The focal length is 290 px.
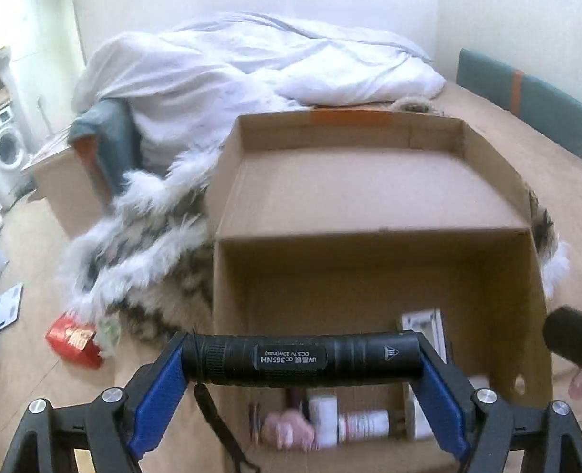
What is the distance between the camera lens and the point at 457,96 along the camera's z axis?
3.586 ft

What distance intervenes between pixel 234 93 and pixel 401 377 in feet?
1.68

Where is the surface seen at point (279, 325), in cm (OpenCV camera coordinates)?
(-1.2, 9.1, 28.9)

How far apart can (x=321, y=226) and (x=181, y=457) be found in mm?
262

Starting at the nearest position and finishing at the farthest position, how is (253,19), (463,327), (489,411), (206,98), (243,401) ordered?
(489,411), (243,401), (463,327), (206,98), (253,19)

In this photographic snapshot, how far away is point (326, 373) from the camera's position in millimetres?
90

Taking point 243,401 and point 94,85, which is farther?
point 94,85

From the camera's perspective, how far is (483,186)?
10.51 inches

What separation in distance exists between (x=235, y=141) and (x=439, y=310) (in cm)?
29.2

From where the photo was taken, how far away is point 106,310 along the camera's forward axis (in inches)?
11.37

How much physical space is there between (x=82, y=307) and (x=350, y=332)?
32.9 cm

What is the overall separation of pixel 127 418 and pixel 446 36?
2057 mm

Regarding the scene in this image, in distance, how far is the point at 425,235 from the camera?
216mm

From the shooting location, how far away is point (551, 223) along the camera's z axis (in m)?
0.31

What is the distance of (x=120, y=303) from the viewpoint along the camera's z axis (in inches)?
10.96

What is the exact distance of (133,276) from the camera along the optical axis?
284mm

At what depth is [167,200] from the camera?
0.32 m

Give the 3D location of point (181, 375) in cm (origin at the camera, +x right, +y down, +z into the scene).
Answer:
(-4.1, 5.0, 9.4)

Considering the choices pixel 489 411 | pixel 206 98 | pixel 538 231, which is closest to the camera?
pixel 489 411

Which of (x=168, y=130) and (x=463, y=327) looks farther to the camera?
(x=168, y=130)

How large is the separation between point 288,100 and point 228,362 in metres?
0.89

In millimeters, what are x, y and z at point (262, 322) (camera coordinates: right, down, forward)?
(-29, 88, 291)
